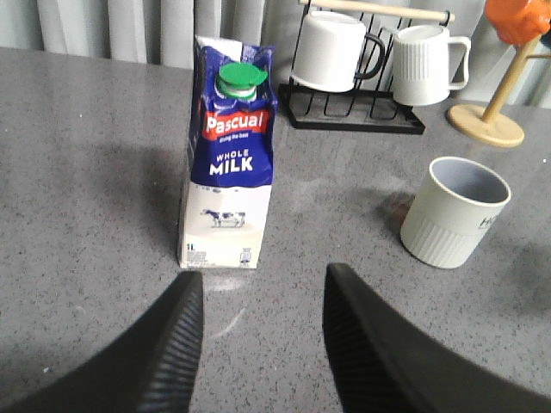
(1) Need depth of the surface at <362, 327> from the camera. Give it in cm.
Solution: 8.5 cm
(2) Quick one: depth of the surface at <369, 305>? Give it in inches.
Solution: 3.6 in
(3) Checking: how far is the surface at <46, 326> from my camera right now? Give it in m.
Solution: 0.334 m
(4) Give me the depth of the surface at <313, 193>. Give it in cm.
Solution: 52.9 cm
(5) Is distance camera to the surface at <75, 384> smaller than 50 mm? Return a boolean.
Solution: false
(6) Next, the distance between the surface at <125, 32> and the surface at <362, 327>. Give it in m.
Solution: 0.745 m
